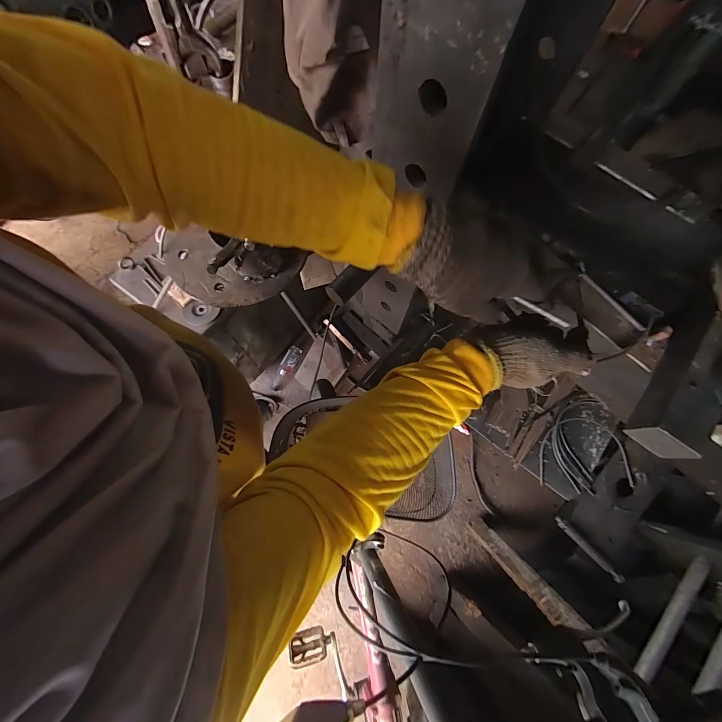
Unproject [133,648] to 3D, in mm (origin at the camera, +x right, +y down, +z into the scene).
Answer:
(-92, 116, 134)

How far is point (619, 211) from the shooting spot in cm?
49.9

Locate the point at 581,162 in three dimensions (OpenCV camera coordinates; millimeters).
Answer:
(333, -300, 504)

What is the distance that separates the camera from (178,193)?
23.8 centimetres

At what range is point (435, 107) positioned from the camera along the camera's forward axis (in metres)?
0.33

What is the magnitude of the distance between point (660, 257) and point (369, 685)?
40.45 inches

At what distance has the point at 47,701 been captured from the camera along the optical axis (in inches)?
4.40

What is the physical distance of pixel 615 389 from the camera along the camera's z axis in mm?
538

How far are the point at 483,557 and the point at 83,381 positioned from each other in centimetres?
132.9

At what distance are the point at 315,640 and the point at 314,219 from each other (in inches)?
40.59

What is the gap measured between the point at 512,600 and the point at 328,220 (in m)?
1.20

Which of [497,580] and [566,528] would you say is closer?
[566,528]

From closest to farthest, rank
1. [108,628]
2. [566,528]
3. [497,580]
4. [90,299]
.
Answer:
[108,628] < [90,299] < [566,528] < [497,580]

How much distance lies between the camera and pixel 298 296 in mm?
1290

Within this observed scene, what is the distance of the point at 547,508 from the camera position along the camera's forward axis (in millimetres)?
1201

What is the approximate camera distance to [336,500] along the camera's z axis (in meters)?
0.28

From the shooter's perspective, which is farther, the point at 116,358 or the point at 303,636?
the point at 303,636

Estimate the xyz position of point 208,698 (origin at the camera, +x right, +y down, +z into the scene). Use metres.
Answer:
(-0.071, 0.156, 0.154)

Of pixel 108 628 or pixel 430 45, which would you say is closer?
pixel 108 628

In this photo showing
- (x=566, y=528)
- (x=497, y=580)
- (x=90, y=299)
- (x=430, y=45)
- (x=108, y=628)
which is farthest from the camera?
(x=497, y=580)

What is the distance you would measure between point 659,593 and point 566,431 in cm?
42.1

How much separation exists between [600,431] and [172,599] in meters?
1.09

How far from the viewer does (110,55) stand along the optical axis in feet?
0.64
